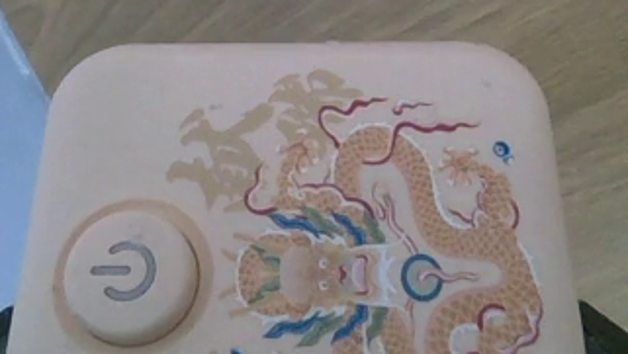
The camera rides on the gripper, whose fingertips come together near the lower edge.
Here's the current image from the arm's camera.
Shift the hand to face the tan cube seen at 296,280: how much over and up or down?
Pointing the fingers straight at the tan cube seen at 296,280 calls for a shift of 0.0 inches left and 0.9 inches up.
